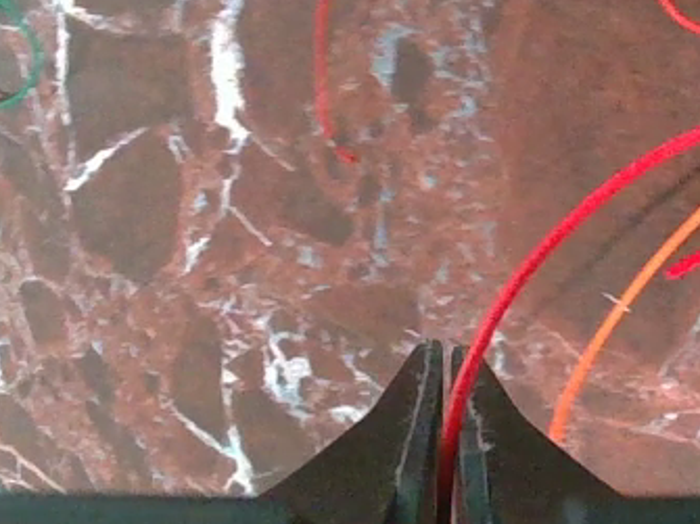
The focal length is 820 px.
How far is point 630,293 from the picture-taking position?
19.4 centimetres

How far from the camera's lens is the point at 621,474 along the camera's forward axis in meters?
0.21

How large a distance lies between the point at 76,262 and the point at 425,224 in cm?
17.0

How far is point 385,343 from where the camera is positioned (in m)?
0.25

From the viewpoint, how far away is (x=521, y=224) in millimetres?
208

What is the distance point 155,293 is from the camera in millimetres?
312

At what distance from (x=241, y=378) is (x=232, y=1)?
129mm

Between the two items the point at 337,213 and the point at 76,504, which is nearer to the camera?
the point at 76,504

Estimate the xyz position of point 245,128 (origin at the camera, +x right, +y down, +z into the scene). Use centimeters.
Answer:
(-3.2, -4.1, 25.8)

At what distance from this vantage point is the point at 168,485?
0.35m

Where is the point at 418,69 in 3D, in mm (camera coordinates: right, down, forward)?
(18, -50, 213)

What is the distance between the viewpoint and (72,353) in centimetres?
36.2

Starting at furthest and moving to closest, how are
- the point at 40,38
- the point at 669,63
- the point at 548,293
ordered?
the point at 40,38, the point at 548,293, the point at 669,63

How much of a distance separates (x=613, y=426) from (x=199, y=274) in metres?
0.15

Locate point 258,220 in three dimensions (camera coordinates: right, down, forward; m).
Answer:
(-0.029, -0.013, 0.267)

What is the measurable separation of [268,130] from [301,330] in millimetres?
66

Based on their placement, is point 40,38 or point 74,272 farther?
point 74,272

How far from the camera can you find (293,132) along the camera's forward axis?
0.809 ft

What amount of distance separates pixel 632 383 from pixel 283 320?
0.391 feet

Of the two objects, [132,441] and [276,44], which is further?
[132,441]

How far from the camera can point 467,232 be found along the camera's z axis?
21.9 cm

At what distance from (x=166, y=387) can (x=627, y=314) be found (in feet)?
0.64

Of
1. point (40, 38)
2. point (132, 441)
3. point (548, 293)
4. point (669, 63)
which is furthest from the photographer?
point (132, 441)
